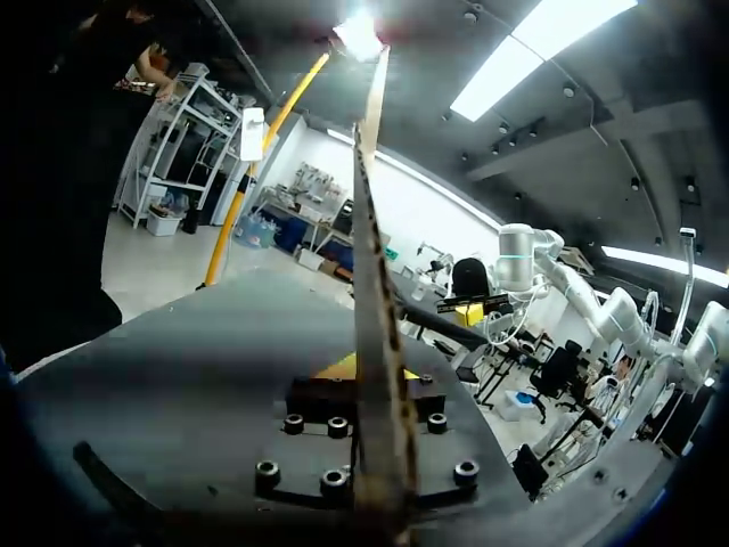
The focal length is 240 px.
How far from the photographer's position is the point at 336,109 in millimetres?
4086

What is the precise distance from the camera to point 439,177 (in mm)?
4484

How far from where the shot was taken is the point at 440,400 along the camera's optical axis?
6.9 cm

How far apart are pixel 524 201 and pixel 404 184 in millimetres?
2693

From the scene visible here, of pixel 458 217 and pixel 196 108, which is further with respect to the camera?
pixel 458 217

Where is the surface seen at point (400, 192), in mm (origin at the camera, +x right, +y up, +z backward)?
(685, 1516, -4653)

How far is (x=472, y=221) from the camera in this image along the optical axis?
4.718 metres

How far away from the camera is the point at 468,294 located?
416 mm

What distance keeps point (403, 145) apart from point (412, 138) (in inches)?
10.19

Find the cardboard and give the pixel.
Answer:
[373,343]

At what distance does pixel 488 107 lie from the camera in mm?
1548

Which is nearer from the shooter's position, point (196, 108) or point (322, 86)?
point (196, 108)

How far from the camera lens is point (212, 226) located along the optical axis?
331.1 centimetres

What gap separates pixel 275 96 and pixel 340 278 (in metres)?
4.100

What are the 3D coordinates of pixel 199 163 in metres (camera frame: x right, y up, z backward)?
(-2.327, 1.452, -2.545)

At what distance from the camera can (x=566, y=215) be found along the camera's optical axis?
3.540m

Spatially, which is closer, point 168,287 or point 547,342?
point 168,287

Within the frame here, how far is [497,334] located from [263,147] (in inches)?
85.08
